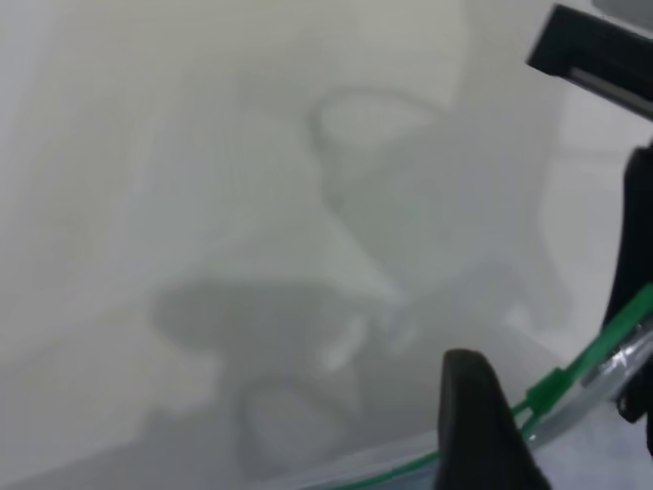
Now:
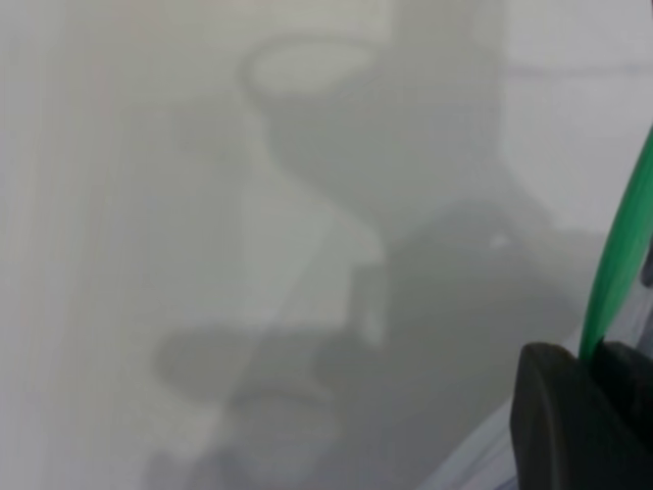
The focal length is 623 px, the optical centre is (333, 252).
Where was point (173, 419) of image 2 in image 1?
[178, 383]
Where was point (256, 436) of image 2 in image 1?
[249, 411]
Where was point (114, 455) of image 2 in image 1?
[120, 407]
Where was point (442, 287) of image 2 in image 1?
[439, 304]
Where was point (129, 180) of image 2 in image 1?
[171, 160]
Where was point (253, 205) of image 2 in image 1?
[280, 201]
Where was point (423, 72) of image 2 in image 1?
[456, 104]
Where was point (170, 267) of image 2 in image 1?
[196, 246]
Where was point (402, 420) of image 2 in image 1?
[383, 418]
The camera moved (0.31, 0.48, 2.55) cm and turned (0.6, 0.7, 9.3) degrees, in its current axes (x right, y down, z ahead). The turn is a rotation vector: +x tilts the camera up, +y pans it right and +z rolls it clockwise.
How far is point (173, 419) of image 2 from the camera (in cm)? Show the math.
Match in image 1: (178, 383)
Lens distortion: small
With the camera's turn undone = (178, 383) rotated by (-0.6, -0.7, -9.3) degrees = (193, 414)
Parallax in x = 193 - 173 = 20 px
Pixels from centre = 193 - 333 = -140 px
Depth = (focal length × move right - pixels from centre × move ahead) / parallax = (623 × 0.31 - (-140) × 2.55) / 20 = (193.13 - (-357)) / 20 = 550.13 / 20 = 27.5 cm
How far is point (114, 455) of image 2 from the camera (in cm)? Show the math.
Match in image 1: (120, 407)
Lens distortion: small
With the camera's turn undone = (120, 407) rotated by (-0.6, -0.7, -9.3) degrees = (139, 448)
Parallax in x = 139 - 114 = 25 px
Pixels from centre = 139 - 333 = -194 px
Depth = (focal length × move right - pixels from centre × move ahead) / parallax = (623 × 0.31 - (-194) × 2.55) / 25 = (193.13 - (-494.7)) / 25 = 687.83 / 25 = 27.5 cm
